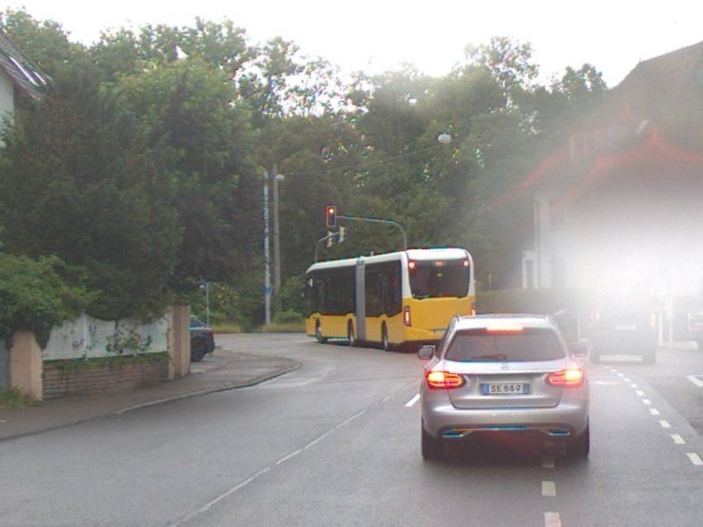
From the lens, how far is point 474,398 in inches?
583

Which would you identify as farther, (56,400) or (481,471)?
(56,400)

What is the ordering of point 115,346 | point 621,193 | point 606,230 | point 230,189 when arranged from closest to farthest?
point 115,346
point 230,189
point 606,230
point 621,193

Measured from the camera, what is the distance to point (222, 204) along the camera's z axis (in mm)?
37484

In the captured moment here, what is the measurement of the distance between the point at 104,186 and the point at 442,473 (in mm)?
17668

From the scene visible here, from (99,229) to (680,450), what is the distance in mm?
17705

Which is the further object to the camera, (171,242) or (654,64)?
(654,64)

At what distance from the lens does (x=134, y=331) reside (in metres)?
34.2

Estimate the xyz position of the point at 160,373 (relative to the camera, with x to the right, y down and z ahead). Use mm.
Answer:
(-4327, 2412, 35356)

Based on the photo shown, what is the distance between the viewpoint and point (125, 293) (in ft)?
108

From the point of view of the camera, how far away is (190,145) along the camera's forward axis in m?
36.5

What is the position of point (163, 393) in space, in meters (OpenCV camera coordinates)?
(-3.99, 2.67, 33.22)

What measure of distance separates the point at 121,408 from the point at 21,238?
5506mm

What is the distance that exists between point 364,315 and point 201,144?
22672 mm

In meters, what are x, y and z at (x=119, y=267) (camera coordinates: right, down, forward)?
(-4.77, 0.09, 32.32)

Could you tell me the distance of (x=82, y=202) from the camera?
31.8 meters

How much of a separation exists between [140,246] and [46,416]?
5.77 metres

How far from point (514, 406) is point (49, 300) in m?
16.2

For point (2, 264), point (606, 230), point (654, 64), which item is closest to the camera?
point (2, 264)

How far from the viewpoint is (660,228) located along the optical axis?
2652 inches

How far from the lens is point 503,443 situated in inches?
587

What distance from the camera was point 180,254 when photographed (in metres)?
36.5

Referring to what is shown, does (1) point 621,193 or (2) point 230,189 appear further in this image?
(1) point 621,193
